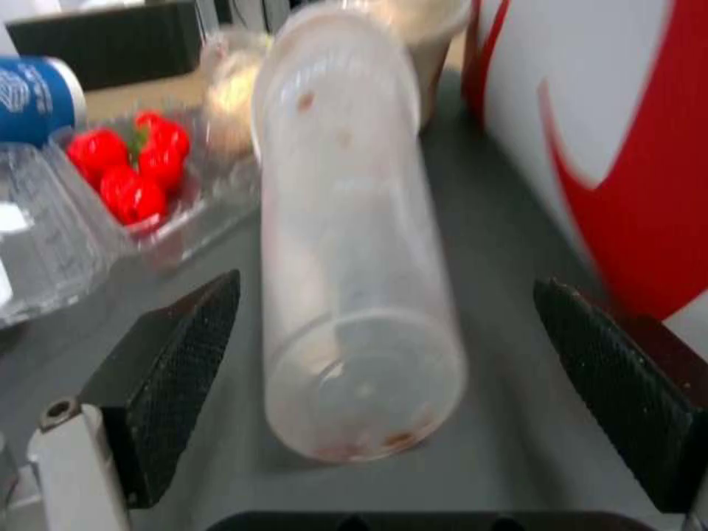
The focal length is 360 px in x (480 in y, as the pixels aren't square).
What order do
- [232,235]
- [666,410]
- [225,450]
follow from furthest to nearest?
1. [232,235]
2. [225,450]
3. [666,410]

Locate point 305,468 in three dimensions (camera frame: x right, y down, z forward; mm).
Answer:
(-17, 52, 121)

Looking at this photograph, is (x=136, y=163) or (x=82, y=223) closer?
(x=82, y=223)

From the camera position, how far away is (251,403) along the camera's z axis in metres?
0.141

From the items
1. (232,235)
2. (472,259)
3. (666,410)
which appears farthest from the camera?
(232,235)

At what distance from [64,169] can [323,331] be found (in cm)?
25.4

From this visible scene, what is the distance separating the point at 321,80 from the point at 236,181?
145mm

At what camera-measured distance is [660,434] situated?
0.233 feet

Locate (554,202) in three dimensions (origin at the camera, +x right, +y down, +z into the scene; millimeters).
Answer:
(104, -25, 185)

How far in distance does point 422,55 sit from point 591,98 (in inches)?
4.63

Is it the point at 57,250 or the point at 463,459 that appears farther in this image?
the point at 57,250

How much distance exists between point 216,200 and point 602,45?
219 mm

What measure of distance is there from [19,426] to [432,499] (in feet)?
0.550

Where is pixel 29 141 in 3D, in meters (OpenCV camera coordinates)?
(-0.311, -0.090, 0.340)

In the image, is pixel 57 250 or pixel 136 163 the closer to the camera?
pixel 57 250

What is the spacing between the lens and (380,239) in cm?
9.8

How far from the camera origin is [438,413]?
109 millimetres

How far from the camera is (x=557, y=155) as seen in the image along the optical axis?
17.1cm

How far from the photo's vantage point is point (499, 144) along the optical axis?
26.3 cm

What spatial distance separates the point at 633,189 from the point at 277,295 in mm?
127

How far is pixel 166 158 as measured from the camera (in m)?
0.253

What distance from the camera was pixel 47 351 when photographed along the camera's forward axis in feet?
0.574

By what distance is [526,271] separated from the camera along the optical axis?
173mm
